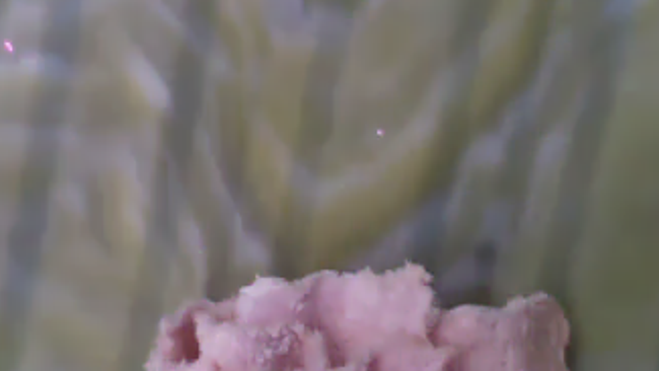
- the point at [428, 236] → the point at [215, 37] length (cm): 8.5
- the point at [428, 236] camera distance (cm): 27.0
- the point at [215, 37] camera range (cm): 26.4
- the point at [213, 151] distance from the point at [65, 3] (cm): 6.0
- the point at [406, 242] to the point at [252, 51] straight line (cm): 7.1
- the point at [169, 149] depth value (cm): 26.7
